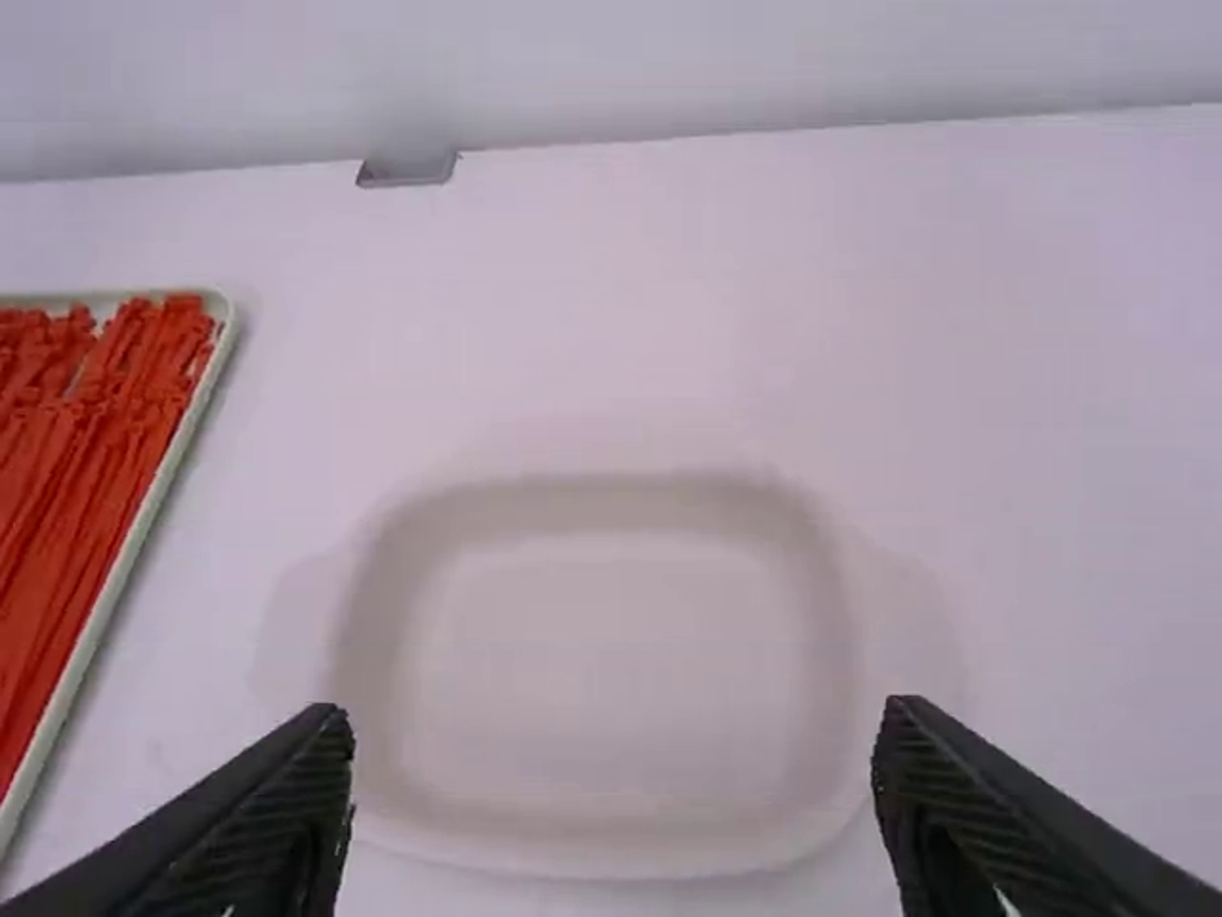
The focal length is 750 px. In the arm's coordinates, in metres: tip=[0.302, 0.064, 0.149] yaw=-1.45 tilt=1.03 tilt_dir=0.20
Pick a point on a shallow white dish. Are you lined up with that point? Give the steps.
Shallow white dish: at (600, 677)
Going straight down, the gripper lands at: (687, 861)
Gap right in the picture ≈ -0.031 m
Gap up in the picture ≈ 0.067 m
Picture right, in the arm's axes = (cos(yaw), sin(yaw)) = (cos(-1.45), sin(-1.45)) = (0.121, -0.993)
Picture up, in the arm's axes = (-sin(yaw), cos(yaw)) = (0.993, 0.121)
Move = gap right * picture right + gap up * picture up = -0.031 * (0.121, -0.993) + 0.067 * (0.993, 0.121) = (0.063, 0.039) m
Target = tip + move = (0.302, 0.064) + (0.063, 0.039) = (0.365, 0.103) m
Distance to move = sqrt(0.063^2 + 0.039^2) = 0.074 m
Lined up (within 0.02 m)? 0.074 >= 0.02, so no
